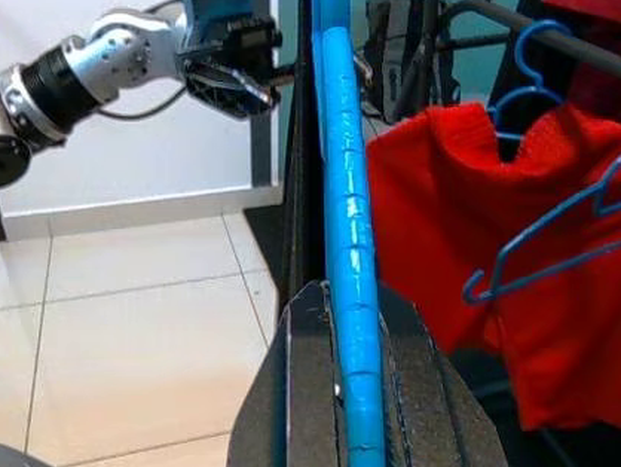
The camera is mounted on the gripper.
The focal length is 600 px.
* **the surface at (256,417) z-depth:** 0.07 m
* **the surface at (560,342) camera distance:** 0.65 m
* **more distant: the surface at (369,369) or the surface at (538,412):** the surface at (538,412)
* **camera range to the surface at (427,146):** 0.64 m
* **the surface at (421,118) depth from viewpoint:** 0.63 m
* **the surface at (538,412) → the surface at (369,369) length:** 0.69 m
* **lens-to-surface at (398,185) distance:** 0.67 m
